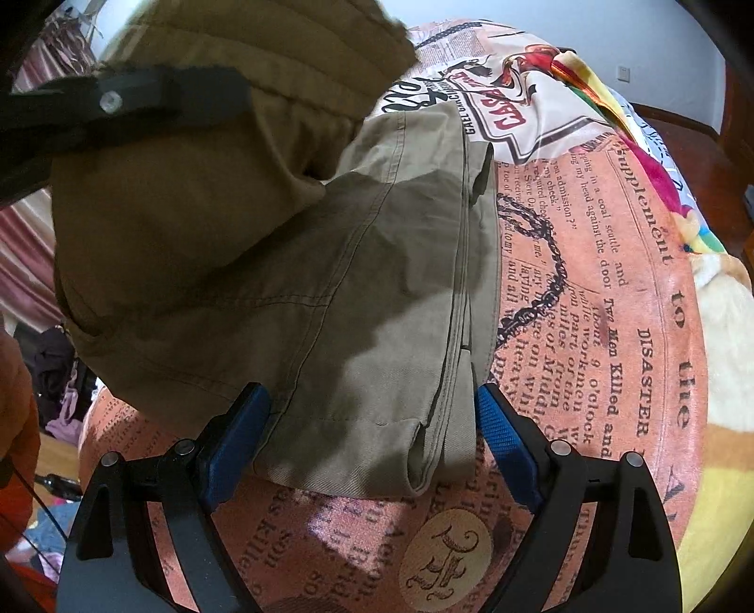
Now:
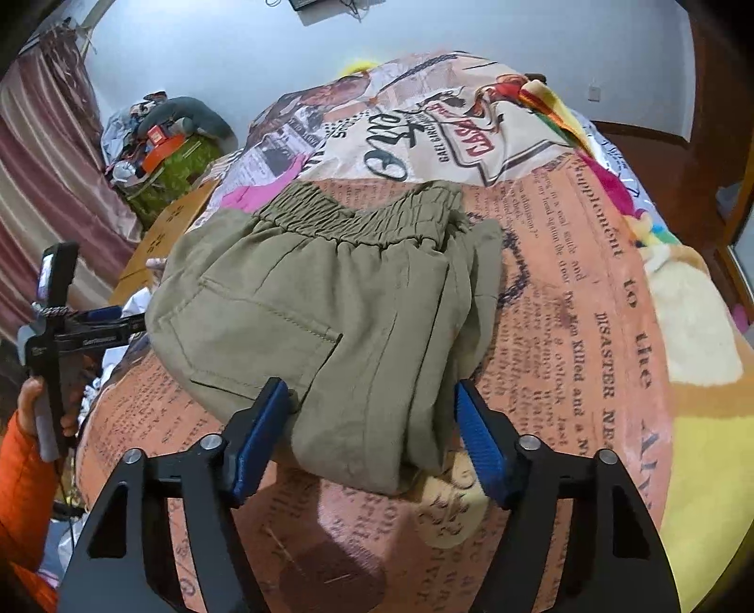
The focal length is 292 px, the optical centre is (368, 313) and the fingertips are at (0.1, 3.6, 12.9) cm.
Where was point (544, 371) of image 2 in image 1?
[574, 402]
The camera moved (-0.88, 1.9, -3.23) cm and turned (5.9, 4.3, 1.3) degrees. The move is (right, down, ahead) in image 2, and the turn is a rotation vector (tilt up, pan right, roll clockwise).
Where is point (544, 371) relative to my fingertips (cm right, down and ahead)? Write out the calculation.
Same point in image 1: (574, 402)
Lens distortion: too large to triangulate
Estimated depth ≈ 14.7 cm
Right of the camera ≈ 10.4 cm
Down from the camera ≈ 3.5 cm
Offset = (right, down, depth) - fingertips = (10.4, 3.5, 14.7) - (0.1, 3.6, 12.9) = (10.3, -0.1, 1.8) cm
Between the fingers? no
